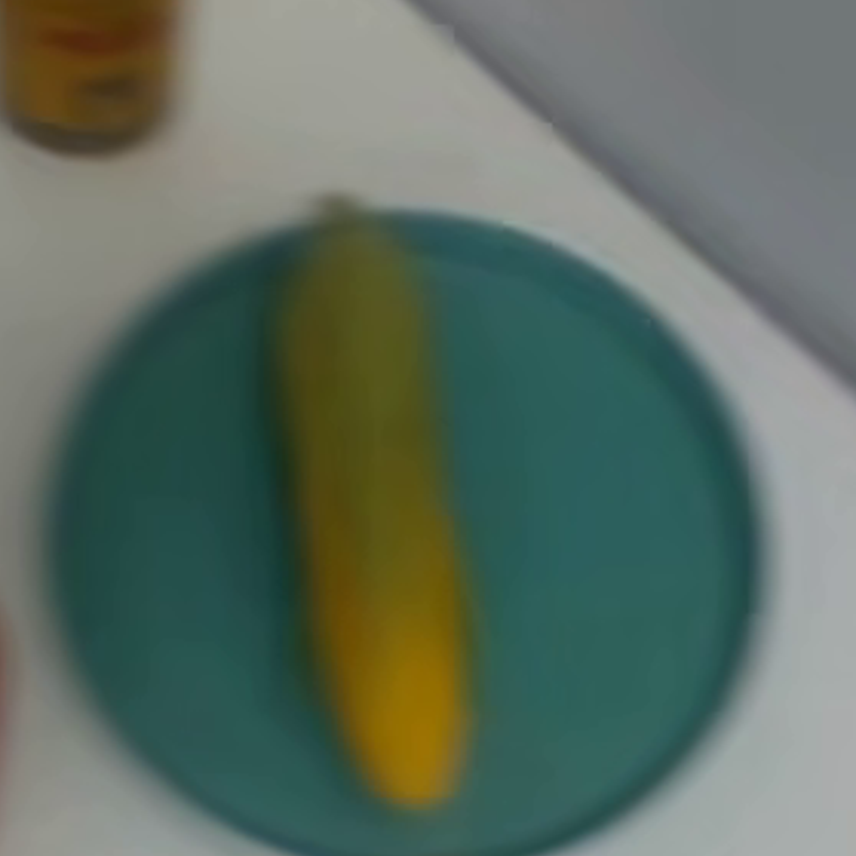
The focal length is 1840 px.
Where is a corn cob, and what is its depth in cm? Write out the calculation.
Pixel: (369, 541)
Edges: (296, 518), (445, 498)
Apparent span = sqrt((445 - 296)^2 + (518 - 498)^2) = 150 px
True span: about 4.7 cm
Depth = focal length * true span / apparent span = 1840 * 4.7 / 150 = 57.7 cm
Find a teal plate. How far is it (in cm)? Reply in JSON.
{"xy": [642, 477], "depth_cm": 60.6}
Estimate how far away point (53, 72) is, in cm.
59.7
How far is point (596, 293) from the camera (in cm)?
62.7
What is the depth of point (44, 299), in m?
0.616
